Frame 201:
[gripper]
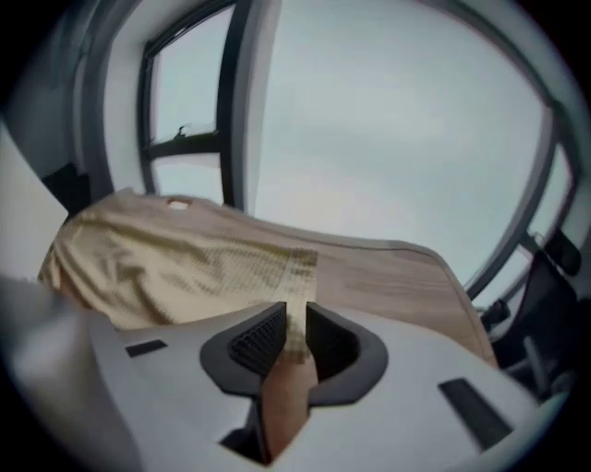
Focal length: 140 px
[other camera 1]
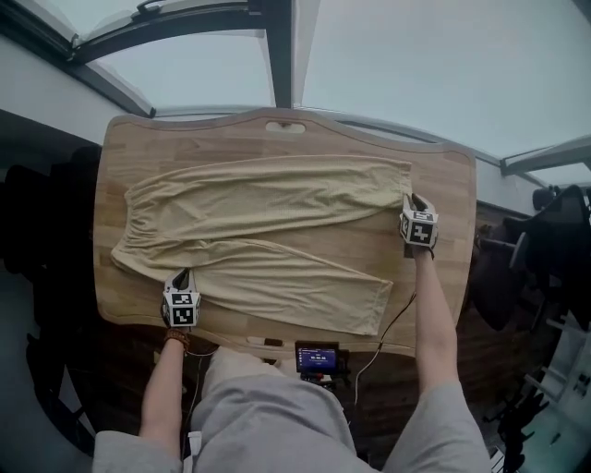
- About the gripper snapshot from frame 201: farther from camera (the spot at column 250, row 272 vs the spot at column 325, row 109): The spot at column 325, row 109.
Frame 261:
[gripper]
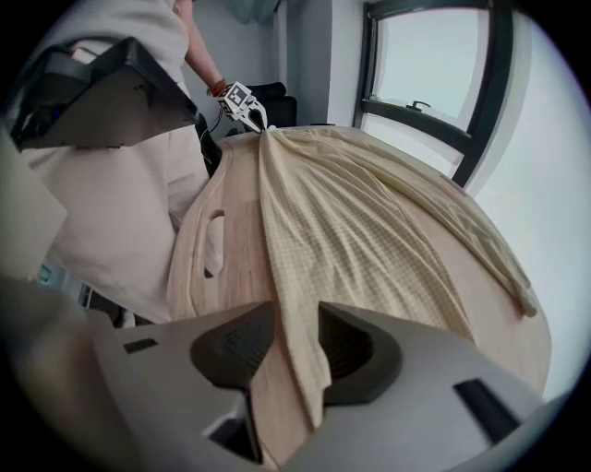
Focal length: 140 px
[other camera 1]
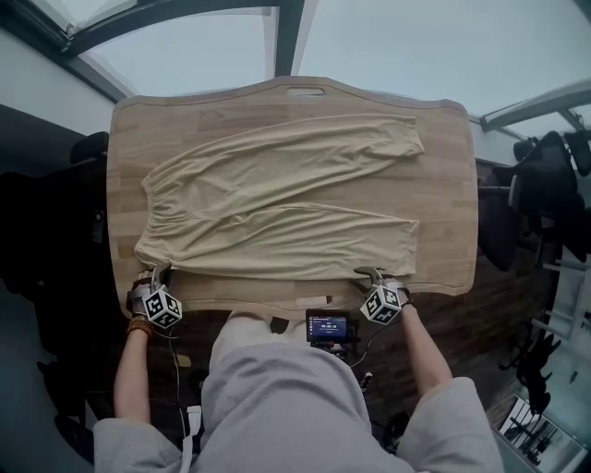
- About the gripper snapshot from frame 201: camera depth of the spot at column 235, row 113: 41 centimeters.
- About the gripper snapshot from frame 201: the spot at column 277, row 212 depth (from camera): 69 centimeters.
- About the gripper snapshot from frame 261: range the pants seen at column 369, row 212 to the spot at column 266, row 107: 130 centimeters.
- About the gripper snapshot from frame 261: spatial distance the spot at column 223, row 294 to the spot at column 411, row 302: 20 centimeters.
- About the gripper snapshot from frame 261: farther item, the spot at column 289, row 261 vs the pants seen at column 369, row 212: The pants seen at column 369, row 212.
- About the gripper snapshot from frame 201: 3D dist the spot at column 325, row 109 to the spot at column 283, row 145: 22 centimeters.
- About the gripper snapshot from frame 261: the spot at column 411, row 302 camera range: 12 centimeters.
